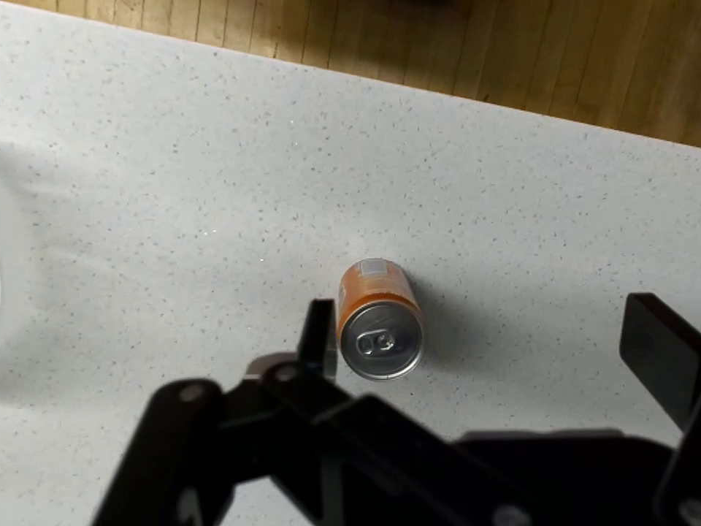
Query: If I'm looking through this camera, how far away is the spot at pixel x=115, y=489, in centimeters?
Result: Roughly 8.7 cm.
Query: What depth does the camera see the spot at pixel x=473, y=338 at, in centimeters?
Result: Roughly 44.2 cm.
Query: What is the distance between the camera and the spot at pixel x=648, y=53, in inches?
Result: Roughly 48.5 in.
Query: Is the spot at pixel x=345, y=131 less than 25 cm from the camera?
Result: No.
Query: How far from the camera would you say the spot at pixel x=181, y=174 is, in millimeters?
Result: Roughly 406 mm.
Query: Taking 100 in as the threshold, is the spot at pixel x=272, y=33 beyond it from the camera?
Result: No.
